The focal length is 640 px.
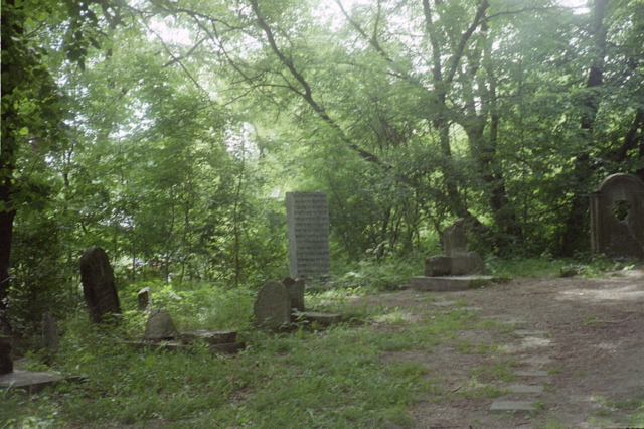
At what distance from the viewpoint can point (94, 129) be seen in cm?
1487

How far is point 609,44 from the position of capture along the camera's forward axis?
14781mm

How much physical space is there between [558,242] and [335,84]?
667 centimetres

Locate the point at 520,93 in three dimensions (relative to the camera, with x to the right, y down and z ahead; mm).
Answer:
(4729, -2885, 15227)

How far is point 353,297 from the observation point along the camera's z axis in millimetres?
10555

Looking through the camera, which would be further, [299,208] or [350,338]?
[299,208]

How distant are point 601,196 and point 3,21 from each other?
11.0 metres

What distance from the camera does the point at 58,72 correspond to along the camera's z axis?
14.0 m

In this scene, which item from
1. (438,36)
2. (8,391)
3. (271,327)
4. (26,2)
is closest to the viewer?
(8,391)

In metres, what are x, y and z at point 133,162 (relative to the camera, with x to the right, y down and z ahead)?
(-4.16, -1.14, 14.12)

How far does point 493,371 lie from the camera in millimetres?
5383

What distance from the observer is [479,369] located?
550 centimetres

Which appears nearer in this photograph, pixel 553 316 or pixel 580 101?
pixel 553 316

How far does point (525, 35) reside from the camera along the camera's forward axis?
587 inches

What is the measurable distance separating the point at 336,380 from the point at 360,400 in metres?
0.55

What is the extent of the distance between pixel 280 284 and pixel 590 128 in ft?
35.0

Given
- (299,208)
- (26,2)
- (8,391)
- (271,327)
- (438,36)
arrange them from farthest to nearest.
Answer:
1. (438,36)
2. (299,208)
3. (271,327)
4. (26,2)
5. (8,391)

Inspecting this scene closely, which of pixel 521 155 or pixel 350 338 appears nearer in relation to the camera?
pixel 350 338

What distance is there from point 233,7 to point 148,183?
5.41m

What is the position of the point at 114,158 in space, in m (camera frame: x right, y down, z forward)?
(-4.66, -1.25, 14.34)

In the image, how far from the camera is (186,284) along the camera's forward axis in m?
12.2

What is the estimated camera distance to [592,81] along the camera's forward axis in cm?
1540

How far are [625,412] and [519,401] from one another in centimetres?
69
